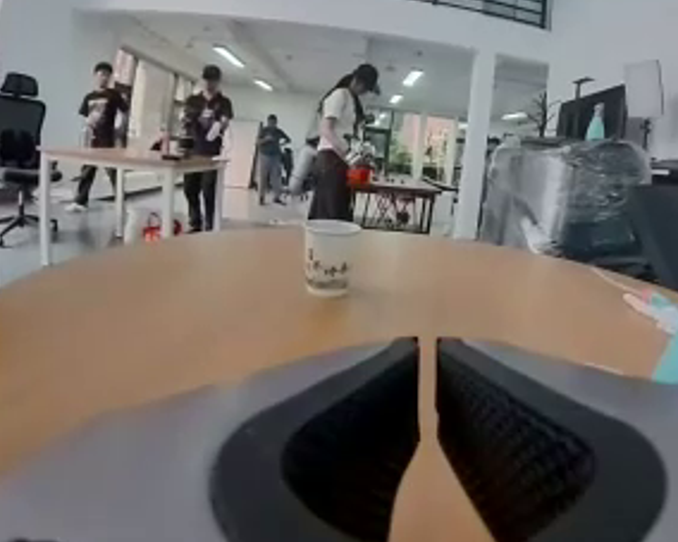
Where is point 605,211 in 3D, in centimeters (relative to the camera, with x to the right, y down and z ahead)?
(94.5, -16.4, 106.6)

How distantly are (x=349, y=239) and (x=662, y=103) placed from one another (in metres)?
2.421

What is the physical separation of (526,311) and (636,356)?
0.507 ft

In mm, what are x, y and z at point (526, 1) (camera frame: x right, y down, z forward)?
(2166, -3133, 3054)

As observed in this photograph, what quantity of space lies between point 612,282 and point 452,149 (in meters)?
5.332

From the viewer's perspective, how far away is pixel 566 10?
2.660 metres

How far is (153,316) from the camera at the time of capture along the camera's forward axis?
1.271ft

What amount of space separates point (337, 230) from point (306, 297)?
0.094 meters

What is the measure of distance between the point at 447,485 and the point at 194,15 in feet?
15.808

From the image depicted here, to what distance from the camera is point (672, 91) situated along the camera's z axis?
1.617 meters

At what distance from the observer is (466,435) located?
98mm

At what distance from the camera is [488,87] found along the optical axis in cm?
337.3

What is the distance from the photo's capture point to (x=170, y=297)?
435 mm

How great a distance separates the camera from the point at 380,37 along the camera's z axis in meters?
3.446

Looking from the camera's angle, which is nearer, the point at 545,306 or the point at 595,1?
the point at 545,306

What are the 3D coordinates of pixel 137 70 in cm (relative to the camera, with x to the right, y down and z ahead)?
(-335.4, -289.9, 493.2)

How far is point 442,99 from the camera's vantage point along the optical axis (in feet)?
16.806

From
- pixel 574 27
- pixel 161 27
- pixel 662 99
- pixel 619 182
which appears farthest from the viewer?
pixel 161 27

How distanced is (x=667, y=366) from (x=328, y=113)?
8.108ft

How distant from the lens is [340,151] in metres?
2.383

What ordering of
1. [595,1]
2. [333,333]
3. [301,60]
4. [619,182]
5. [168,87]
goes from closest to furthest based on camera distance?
[333,333] < [619,182] < [595,1] < [301,60] < [168,87]

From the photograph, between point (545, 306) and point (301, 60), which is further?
point (301, 60)

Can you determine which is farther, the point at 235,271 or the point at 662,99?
the point at 662,99
